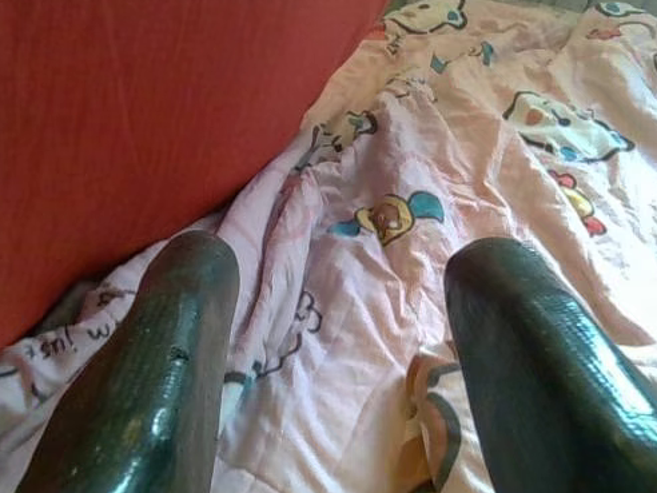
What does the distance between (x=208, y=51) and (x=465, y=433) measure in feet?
1.004

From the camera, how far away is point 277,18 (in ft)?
1.237

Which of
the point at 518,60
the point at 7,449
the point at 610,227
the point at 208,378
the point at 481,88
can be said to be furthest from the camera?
the point at 518,60

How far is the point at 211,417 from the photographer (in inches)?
3.17

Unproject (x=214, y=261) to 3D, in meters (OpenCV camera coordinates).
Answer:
(-0.020, 0.003, 0.095)

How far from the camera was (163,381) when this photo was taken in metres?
0.061

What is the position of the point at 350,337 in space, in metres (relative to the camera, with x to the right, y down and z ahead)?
(0.020, 0.085, 0.503)

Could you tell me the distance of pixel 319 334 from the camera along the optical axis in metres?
0.507

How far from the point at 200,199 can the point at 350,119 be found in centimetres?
34.7

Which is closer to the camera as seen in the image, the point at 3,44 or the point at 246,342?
the point at 3,44

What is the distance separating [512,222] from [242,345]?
0.371 metres

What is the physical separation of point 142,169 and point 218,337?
0.306 metres

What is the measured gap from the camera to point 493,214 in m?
0.658

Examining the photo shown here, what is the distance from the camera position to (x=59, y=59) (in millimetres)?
230

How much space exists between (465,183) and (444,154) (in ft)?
0.187

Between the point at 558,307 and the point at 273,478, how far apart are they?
36.7 cm

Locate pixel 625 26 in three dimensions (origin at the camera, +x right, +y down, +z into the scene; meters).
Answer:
(0.562, -0.418, 1.034)

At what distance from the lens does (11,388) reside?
353 millimetres

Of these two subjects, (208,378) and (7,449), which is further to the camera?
(7,449)

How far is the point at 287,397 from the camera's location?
446 mm

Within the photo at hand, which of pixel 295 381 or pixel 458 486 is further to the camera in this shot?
pixel 295 381

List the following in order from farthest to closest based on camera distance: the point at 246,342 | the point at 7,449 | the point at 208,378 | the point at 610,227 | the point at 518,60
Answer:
the point at 518,60, the point at 610,227, the point at 246,342, the point at 7,449, the point at 208,378

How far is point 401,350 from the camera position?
50.4cm
